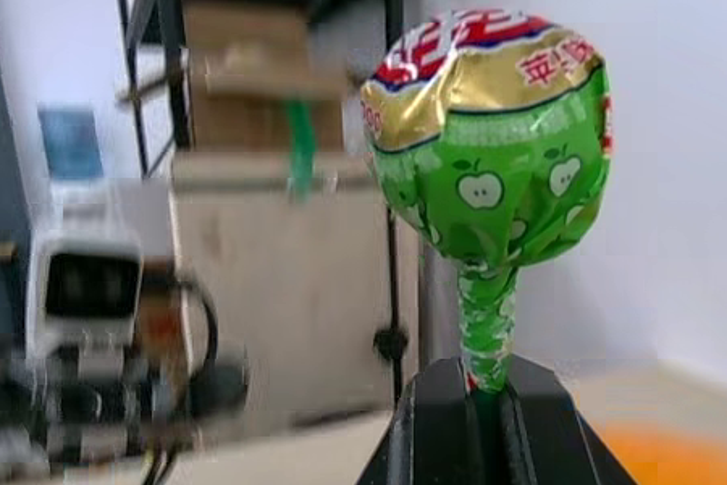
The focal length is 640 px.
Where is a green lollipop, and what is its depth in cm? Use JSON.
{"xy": [488, 102], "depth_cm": 6.8}
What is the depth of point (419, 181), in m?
0.072
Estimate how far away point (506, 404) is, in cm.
7.9
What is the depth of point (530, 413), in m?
0.076
